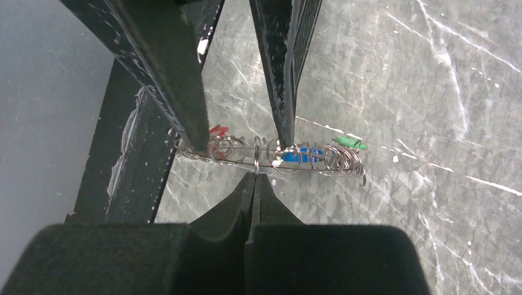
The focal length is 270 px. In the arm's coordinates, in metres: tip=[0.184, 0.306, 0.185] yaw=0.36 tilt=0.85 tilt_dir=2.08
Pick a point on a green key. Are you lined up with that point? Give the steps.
Green key: pixel (350, 142)
Spot straight below the gripper: (286, 157)
Offset right in the picture: about 0.075 m
Offset up in the picture: about 0.018 m
Picture right, in the arm's axes = (cos(yaw), sin(yaw)) = (cos(0.36), sin(0.36)) = (0.936, 0.352)
Picture up, in the arm's axes = (-sin(yaw), cos(yaw)) = (-0.352, 0.936)
Move = offset right * picture right + offset up * picture up = 0.075 * (0.936, 0.352) + 0.018 * (-0.352, 0.936) = (0.064, 0.043) m
Target = tip + move = (0.184, 0.306) + (0.064, 0.043) = (0.248, 0.349) m
Distance to move = sqrt(0.064^2 + 0.043^2) = 0.077 m
Lined up (within 0.02 m)? 0.077 >= 0.02, so no
